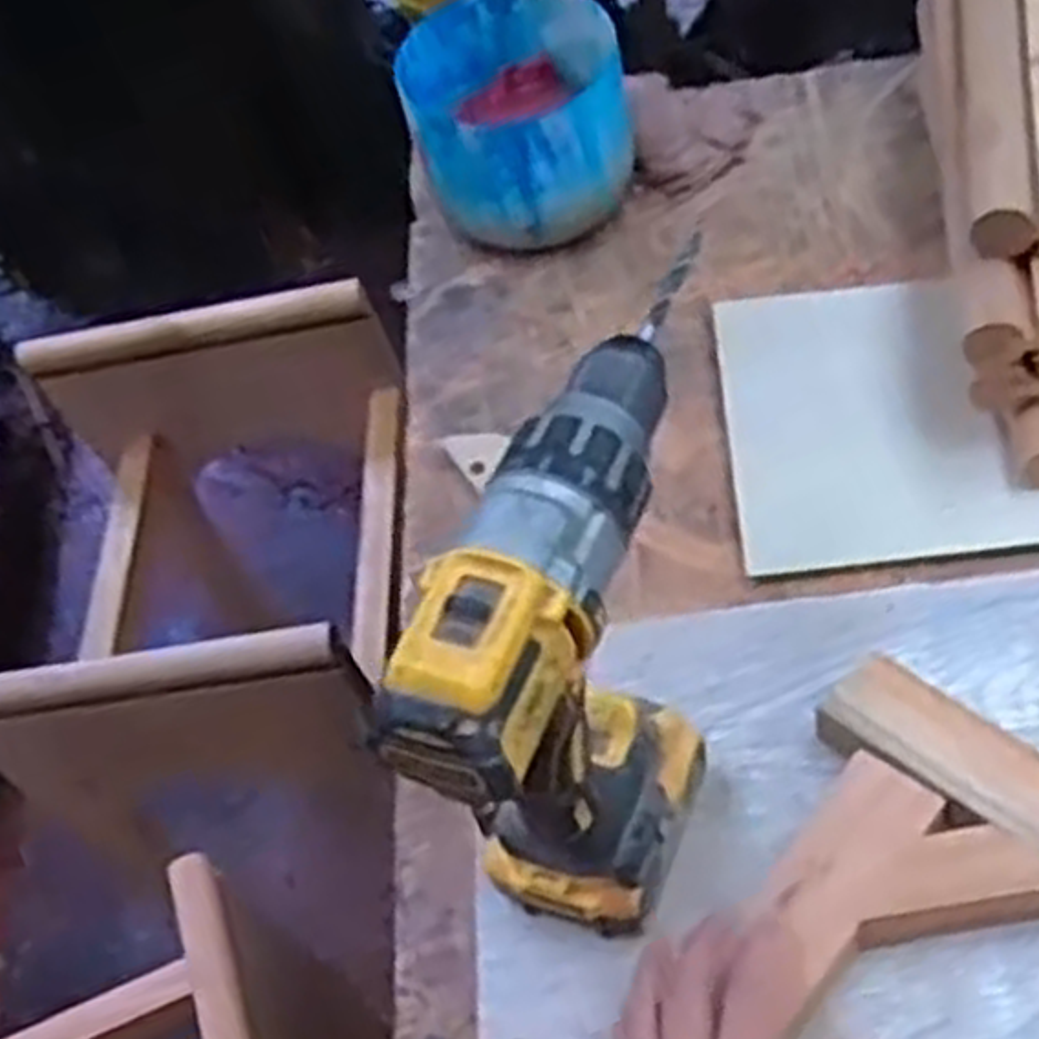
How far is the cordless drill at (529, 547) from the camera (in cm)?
62.0
